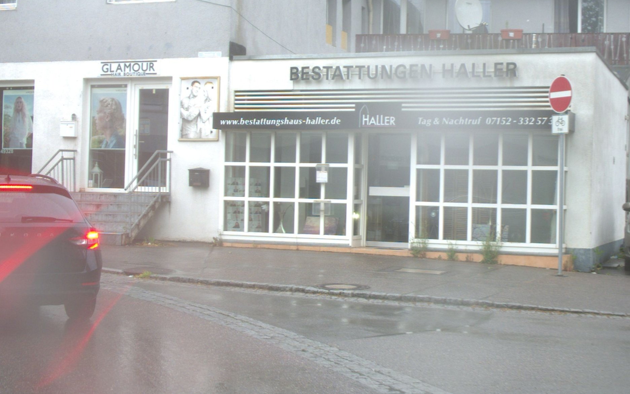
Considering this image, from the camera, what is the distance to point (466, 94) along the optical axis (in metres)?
21.6

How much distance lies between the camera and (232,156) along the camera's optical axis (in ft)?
73.3

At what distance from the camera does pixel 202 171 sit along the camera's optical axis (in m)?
22.8

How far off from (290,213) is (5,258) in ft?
39.8

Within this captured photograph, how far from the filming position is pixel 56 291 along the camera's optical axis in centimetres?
1068

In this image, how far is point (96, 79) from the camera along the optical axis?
24102 mm

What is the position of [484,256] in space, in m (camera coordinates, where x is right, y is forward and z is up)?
(2.97, 20.28, -1.04)

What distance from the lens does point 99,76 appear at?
2395 centimetres

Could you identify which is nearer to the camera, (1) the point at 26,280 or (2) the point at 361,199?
(1) the point at 26,280

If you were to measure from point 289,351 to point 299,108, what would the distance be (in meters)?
12.2

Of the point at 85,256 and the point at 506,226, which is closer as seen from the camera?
the point at 85,256

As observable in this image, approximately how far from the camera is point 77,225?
1073cm

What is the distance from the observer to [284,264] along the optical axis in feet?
61.7

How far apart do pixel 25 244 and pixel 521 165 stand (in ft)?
39.9

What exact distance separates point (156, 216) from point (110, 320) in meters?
11.6

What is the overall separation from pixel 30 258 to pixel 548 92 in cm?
1236

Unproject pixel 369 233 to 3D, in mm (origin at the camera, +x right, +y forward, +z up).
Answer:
(1021, 21755, -687)

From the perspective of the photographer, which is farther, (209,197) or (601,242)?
(209,197)

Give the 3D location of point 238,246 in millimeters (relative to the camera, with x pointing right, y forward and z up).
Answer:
(-1476, 22189, -949)

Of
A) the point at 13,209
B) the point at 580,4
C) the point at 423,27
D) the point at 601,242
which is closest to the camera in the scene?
the point at 13,209

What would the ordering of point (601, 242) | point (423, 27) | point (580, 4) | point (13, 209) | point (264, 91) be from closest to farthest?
point (13, 209) < point (601, 242) < point (264, 91) < point (423, 27) < point (580, 4)

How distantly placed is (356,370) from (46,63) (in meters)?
16.6

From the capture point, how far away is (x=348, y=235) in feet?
70.1
